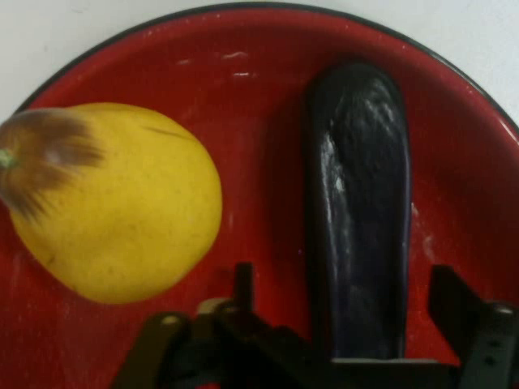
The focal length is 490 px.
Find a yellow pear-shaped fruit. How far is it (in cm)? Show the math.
Location: (114, 203)
Edge pixels: (8, 208), (221, 198)
Size in the image = √((221 - 8)² + (208 - 198)²) = 213 px
Real size ≈ 7.2 cm
Depth = focal length · real size / size in the image = 490 · 7.2 / 213 = 16.6 cm
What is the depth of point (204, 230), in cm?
17.7
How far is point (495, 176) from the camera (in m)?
0.196
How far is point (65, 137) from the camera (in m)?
0.148
